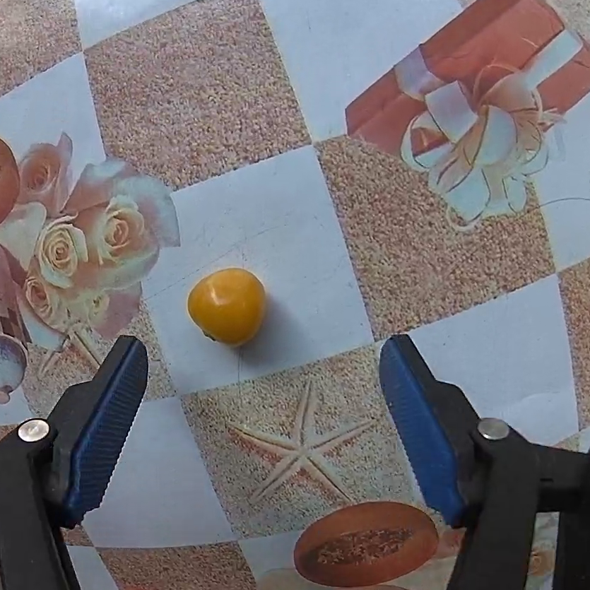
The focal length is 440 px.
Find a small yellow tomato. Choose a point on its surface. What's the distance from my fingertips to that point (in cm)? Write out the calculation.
Where the fingertips would meet: at (265, 352), depth ≈ 12.9 cm
Small yellow tomato: at (227, 300), depth ≈ 11.6 cm
Forward = object depth − fingertip depth = 11.6 − 12.9 = -1.3 cm
Right of the fingertips ≈ -1.0 cm
Down from the fingertips ≈ -1.8 cm
Distance = √(forward² + right² + down²) = √((-1.3)² + (-1.0)² + (-1.8)²) = 2.4 cm
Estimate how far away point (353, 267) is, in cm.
12.9
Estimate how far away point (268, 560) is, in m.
0.13
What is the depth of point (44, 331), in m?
0.14
